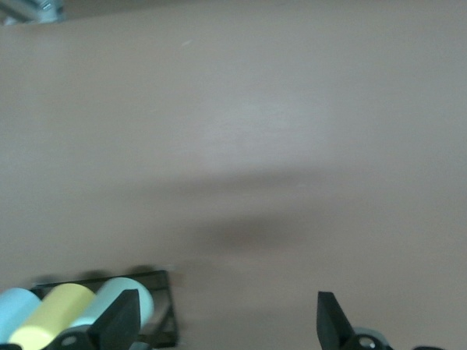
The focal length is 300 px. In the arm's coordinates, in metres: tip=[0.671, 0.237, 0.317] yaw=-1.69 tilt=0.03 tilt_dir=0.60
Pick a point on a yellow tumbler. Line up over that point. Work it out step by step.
Yellow tumbler: pixel (68, 299)
Going straight down, the gripper lands at: (246, 206)
Offset right in the image: about -0.230 m
Offset up in the image: about -0.103 m
Image right, in the arm's axes = (cos(yaw), sin(yaw)) = (cos(-1.69), sin(-1.69)) = (-0.119, -0.993)
Image up, in the arm's axes = (-sin(yaw), cos(yaw)) = (0.993, -0.119)
Move = offset right * image right + offset up * image up = -0.230 * (-0.119, -0.993) + (-0.103) * (0.993, -0.119) = (-0.075, 0.241) m
New position = tip + move = (0.671, 0.237) + (-0.075, 0.241) = (0.596, 0.478) m
Length of the move = sqrt((-0.075)^2 + 0.241^2) = 0.252 m
Lined up already (within 0.02 m)? 0.252 >= 0.02, so no
